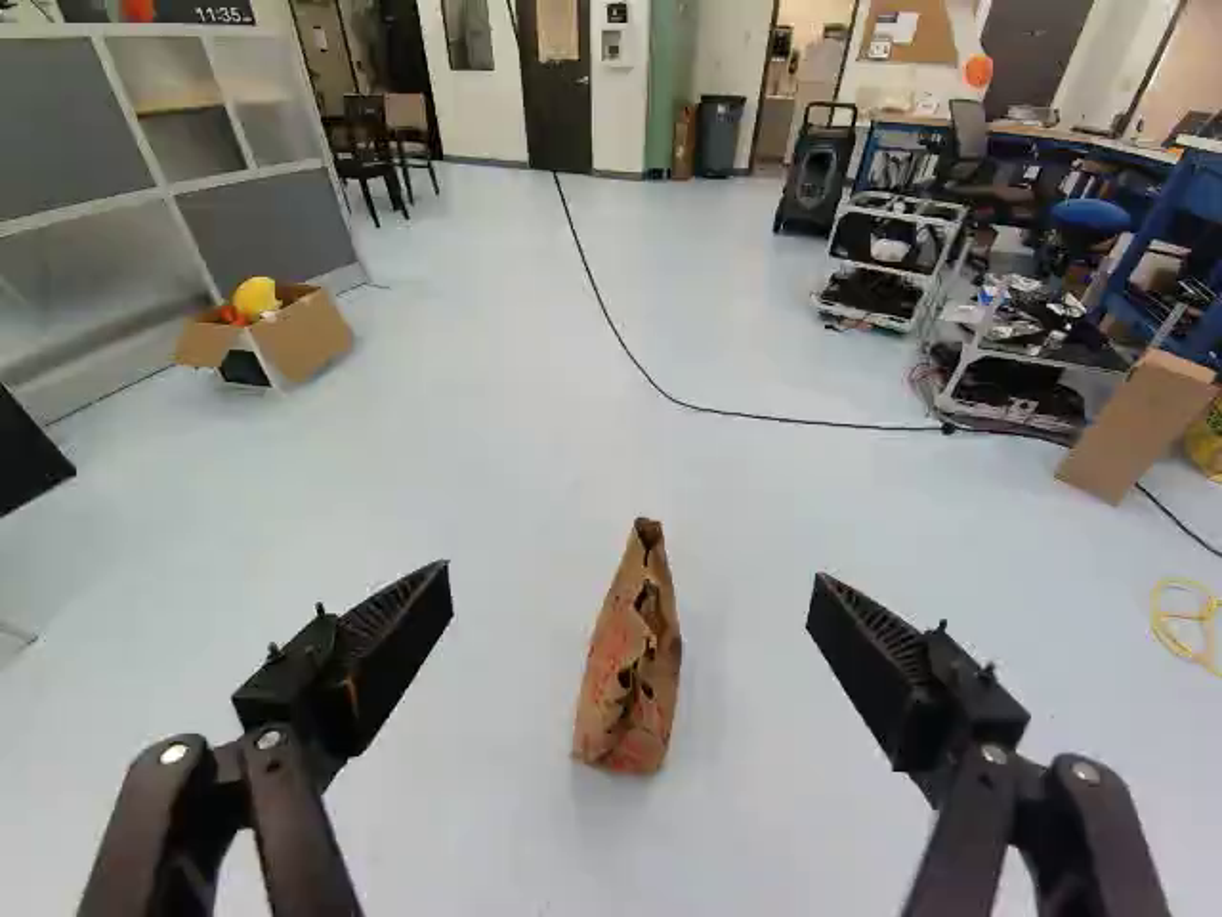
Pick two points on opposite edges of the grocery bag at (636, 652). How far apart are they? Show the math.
Real size ≈ 46.9 cm
Edge pixels: (613, 772), (662, 527)
Size in pixels = √((662 - 613)² + (772 - 527)²) = 250 px
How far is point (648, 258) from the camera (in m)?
3.443
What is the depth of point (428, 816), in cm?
81.2
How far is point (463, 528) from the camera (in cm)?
134.5
